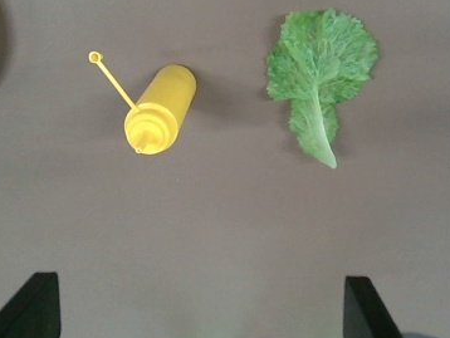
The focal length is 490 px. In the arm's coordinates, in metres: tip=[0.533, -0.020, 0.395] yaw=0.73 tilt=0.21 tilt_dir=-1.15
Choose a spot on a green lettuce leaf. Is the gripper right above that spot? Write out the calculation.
Green lettuce leaf: at (319, 63)
Where the gripper would land: (246, 54)
Gap right in the picture ≈ 0.078 m
Gap up in the picture ≈ -0.006 m
Picture right, in the arm's axes = (cos(yaw), sin(yaw)) = (cos(0.73), sin(0.73)) = (0.745, 0.667)
Picture up, in the arm's axes = (-sin(yaw), cos(yaw)) = (-0.667, 0.745)
Move = gap right * picture right + gap up * picture up = 0.078 * (0.745, 0.667) + (-0.006) * (-0.667, 0.745) = (0.062, 0.048) m
New position = tip + move = (0.533, -0.020) + (0.062, 0.048) = (0.595, 0.028) m
Length of the move = sqrt(0.062^2 + 0.048^2) = 0.078 m
Lined up (within 0.02 m)? 0.078 >= 0.02, so no
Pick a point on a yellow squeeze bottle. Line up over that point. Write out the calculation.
Yellow squeeze bottle: at (155, 119)
Where the gripper would land: (246, 54)
Gap right in the picture ≈ -0.073 m
Gap up in the picture ≈ -0.026 m
Picture right, in the arm's axes = (cos(yaw), sin(yaw)) = (cos(0.73), sin(0.73)) = (0.745, 0.667)
Picture up, in the arm's axes = (-sin(yaw), cos(yaw)) = (-0.667, 0.745)
Move = gap right * picture right + gap up * picture up = -0.073 * (0.745, 0.667) + (-0.026) * (-0.667, 0.745) = (-0.037, -0.068) m
New position = tip + move = (0.533, -0.020) + (-0.037, -0.068) = (0.496, -0.088) m
Length of the move = sqrt((-0.037)^2 + (-0.068)^2) = 0.077 m
Lined up to begin with (within 0.02 m)? 0.077 >= 0.02, so no
